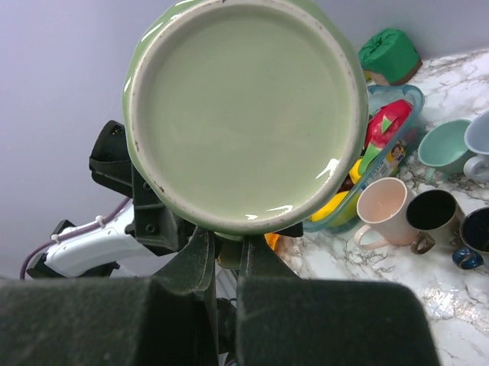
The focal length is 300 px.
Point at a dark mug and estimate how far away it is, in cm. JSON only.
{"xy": [472, 255], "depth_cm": 36.2}
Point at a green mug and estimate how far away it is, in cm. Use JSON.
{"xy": [444, 152], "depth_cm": 52.7}
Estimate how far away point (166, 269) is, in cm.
8.4
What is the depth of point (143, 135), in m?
0.102
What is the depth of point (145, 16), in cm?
67.3
